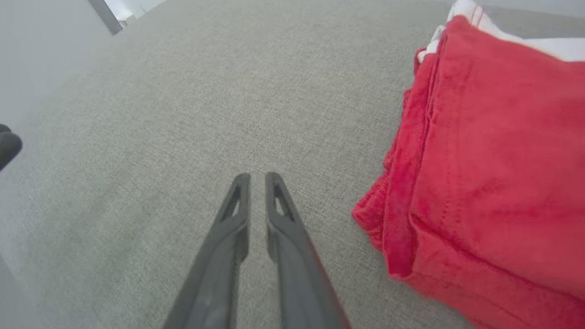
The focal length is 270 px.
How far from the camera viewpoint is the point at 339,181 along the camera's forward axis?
185 mm

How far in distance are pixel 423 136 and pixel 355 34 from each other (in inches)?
7.00

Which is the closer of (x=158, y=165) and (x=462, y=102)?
(x=462, y=102)

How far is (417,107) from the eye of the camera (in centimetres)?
15.1

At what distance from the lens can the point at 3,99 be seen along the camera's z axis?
2.237ft

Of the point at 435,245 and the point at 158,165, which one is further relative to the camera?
the point at 158,165

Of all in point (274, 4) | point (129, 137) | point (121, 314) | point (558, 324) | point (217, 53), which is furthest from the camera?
point (274, 4)

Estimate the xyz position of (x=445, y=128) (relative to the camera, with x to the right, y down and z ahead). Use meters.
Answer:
(0.073, -0.017, 0.137)

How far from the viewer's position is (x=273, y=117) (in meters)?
0.229

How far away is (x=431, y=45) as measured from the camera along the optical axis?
17.3 centimetres

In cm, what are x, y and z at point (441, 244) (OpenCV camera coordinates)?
(6.1, 3.3, 11.6)

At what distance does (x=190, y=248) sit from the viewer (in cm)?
18.4

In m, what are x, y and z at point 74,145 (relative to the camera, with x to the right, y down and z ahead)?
(-0.242, -0.022, 0.278)

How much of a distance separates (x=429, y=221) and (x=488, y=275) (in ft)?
0.097

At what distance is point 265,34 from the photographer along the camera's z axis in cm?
31.0

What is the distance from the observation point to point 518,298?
0.109 metres

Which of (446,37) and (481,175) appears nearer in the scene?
(481,175)

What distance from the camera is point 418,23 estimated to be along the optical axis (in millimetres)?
274

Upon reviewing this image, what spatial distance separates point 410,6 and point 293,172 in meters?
0.236

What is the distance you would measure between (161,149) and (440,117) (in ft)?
0.710

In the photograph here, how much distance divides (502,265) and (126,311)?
0.217m

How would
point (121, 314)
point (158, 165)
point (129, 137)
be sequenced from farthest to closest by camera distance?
point (129, 137) → point (158, 165) → point (121, 314)

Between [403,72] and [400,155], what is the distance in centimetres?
11.8
